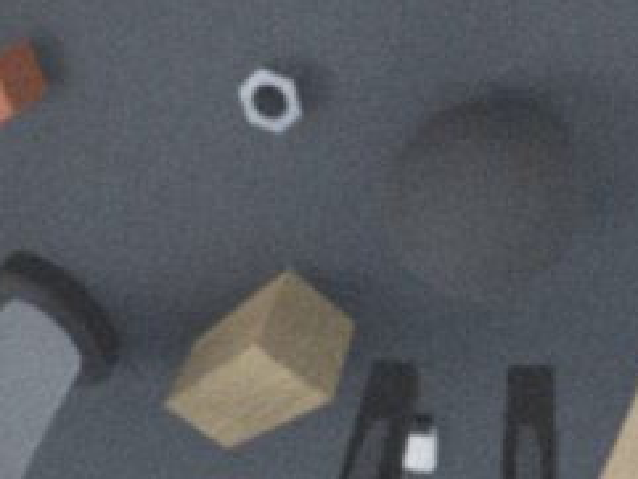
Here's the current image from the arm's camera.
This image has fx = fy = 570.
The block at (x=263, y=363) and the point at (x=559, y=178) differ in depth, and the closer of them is the point at (x=559, y=178).
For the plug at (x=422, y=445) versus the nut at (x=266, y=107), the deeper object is the plug.
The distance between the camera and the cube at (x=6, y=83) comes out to 200 mm.
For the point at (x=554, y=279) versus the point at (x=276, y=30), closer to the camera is the point at (x=276, y=30).
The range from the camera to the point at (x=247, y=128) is 200 mm.
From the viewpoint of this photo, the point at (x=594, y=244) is 185 mm away.
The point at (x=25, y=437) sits 256 mm from the camera.
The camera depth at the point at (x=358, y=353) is 259 mm.
